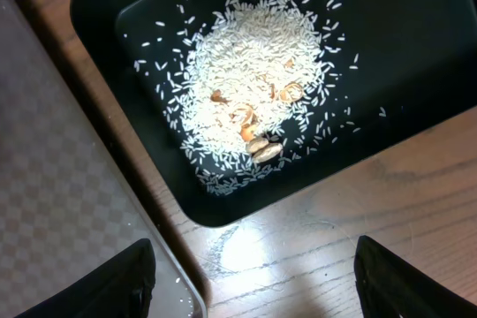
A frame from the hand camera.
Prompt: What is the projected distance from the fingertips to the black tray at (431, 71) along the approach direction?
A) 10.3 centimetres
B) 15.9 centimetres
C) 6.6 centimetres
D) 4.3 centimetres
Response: B

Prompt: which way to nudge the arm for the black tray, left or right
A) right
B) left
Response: A

